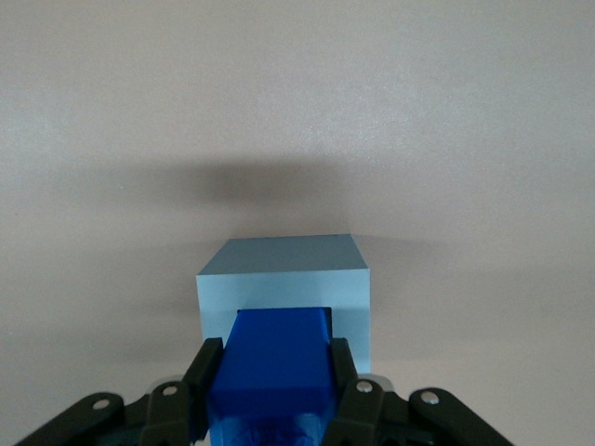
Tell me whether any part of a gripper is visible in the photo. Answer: Yes, it is.
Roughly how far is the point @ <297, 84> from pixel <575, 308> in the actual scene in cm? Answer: 26.3
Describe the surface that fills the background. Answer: A plain, pale greyish surface
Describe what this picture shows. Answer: A gripper with black arms and a bright blue part is in front of a light blue, box-shaped object against a plain, pale greyish surface with soft shadows.
